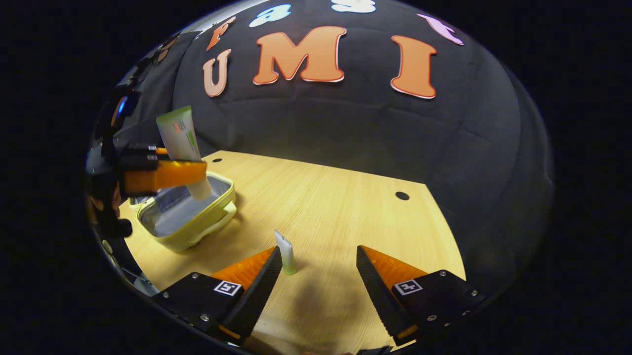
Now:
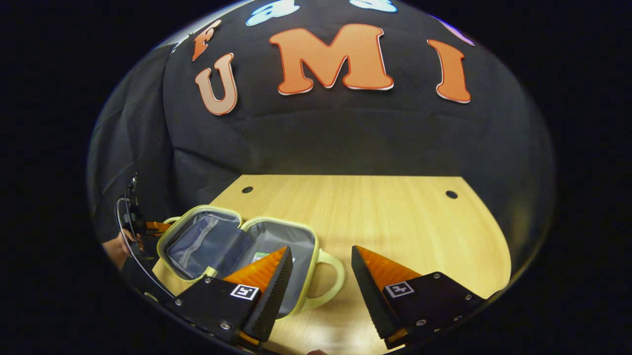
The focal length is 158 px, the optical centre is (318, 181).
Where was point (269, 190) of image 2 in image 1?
[234, 162]
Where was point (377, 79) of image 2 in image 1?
[330, 72]
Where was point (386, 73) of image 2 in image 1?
[338, 67]
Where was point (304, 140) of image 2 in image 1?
[267, 123]
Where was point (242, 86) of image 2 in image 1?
[231, 75]
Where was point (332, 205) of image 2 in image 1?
[270, 179]
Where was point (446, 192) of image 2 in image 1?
[396, 192]
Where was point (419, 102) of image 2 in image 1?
[371, 94]
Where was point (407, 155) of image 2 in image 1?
[356, 146]
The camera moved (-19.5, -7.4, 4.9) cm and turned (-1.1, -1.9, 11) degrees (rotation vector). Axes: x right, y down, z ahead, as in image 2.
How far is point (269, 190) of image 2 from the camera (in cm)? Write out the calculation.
Match in image 1: (234, 162)
Lens distortion: too large to triangulate
Depth by eye ≈ 62.0 cm
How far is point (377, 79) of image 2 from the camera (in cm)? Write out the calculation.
Match in image 1: (330, 72)
Lens distortion: too large to triangulate
Depth by eye ≈ 34.4 cm
